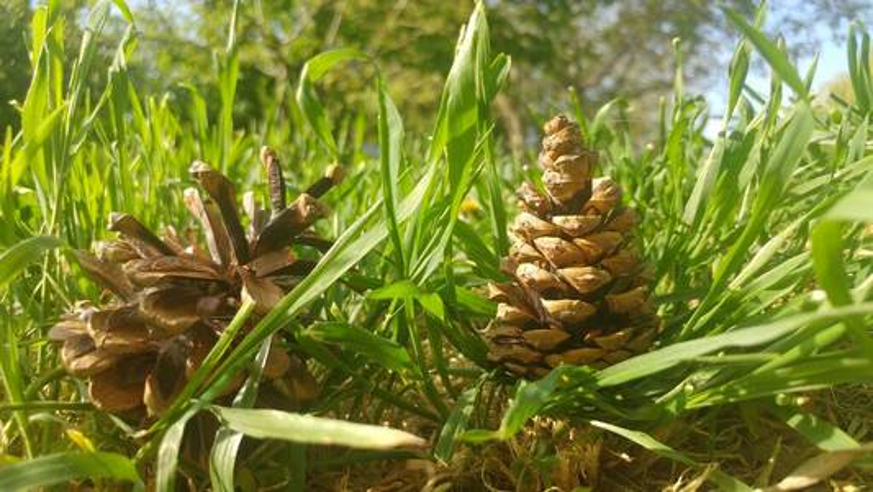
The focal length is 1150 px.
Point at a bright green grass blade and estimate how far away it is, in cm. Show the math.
Location: (313, 430)
Edge pixels: (210, 409), (426, 443)
Size in pixels = sqrt((426 - 210)^2 + (443 - 409)^2) = 219 px
Physical size ≈ 4.5 cm
Depth = focal length * physical size / size in pixels = 1150 * 4.5 / 219 = 23.6 cm
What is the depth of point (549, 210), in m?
0.337
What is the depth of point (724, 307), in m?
0.310
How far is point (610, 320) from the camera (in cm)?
31.9
